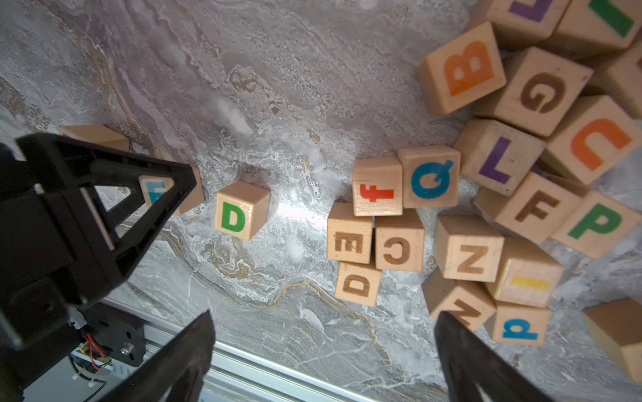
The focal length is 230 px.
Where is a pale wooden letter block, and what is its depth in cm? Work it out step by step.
Position in the image: (455, 81)
Opposite edges: (447, 43), (476, 99)
Size in the image = sqrt((476 - 447)^2 + (99 - 43)^2) = 63 px
True size ≈ 2.9 cm
Distance = focal length * true size / size in the image = 230 * 2.9 / 63 = 10.6 cm
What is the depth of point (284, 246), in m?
0.198
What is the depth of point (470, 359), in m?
0.071
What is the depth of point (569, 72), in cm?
10.3
